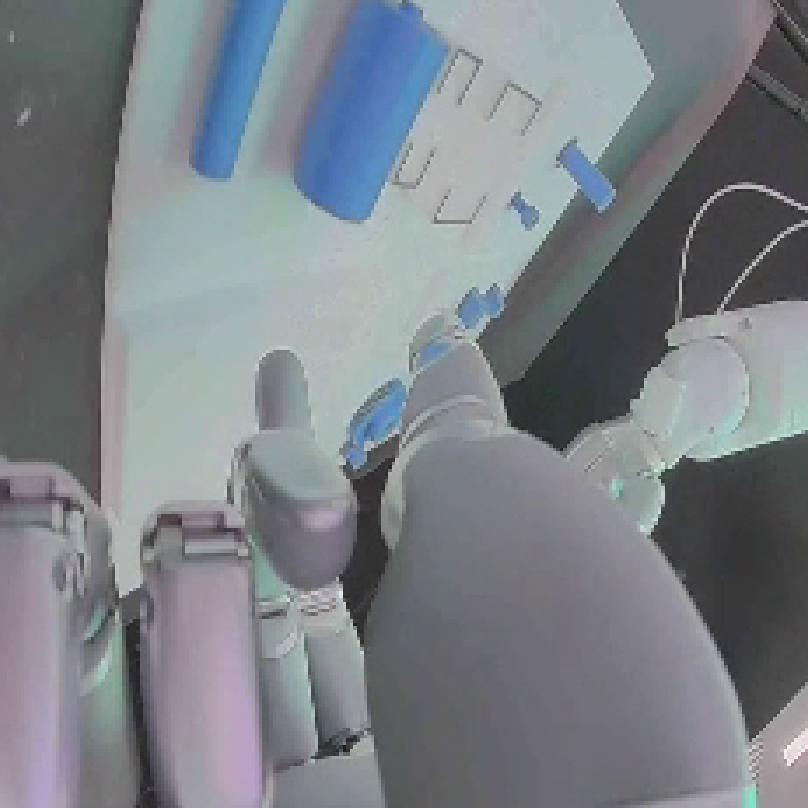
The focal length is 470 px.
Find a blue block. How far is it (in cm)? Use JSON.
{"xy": [386, 61], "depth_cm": 12.3}
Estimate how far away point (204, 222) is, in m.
0.151
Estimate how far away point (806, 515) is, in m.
0.738
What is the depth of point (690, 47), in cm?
31.2
